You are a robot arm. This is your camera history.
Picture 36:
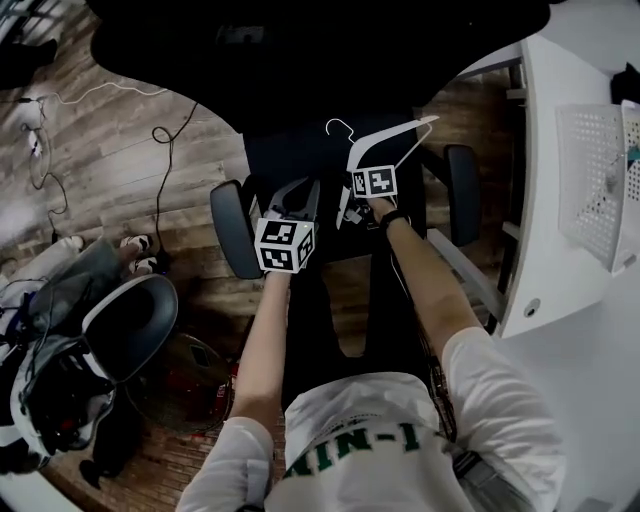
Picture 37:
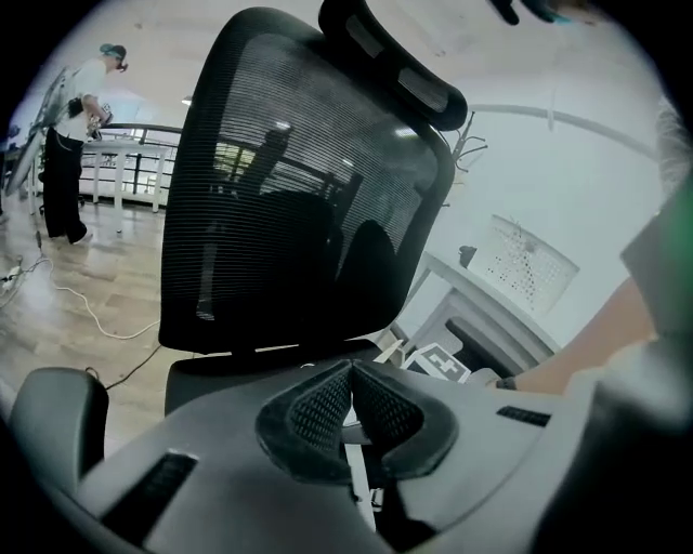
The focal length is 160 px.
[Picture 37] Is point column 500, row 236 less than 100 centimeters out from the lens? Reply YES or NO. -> YES
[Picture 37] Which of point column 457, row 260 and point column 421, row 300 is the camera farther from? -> point column 421, row 300
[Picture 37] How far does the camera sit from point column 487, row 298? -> roughly 39.1 centimeters
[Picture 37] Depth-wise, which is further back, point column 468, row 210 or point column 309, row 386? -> point column 468, row 210
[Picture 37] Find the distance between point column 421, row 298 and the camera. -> roughly 120.7 centimeters
